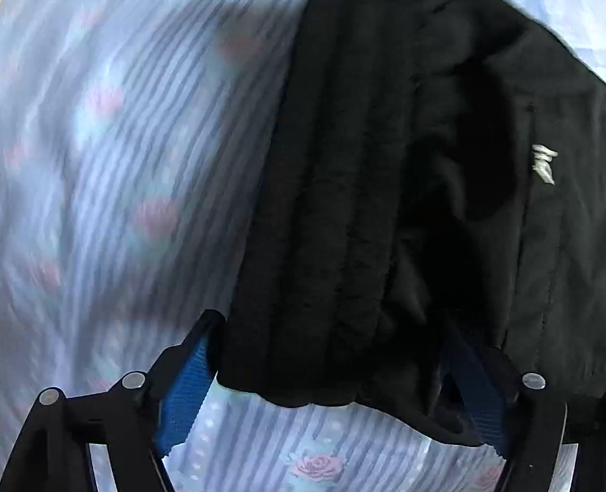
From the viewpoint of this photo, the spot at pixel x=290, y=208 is 102 mm away.
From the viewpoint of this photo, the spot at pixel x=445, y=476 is 117 mm away.
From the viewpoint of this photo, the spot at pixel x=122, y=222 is 116 mm away.
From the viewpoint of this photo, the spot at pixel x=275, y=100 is 124 mm away.
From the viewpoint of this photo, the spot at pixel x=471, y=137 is 105 mm away.
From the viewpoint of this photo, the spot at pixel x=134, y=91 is 118 mm away.
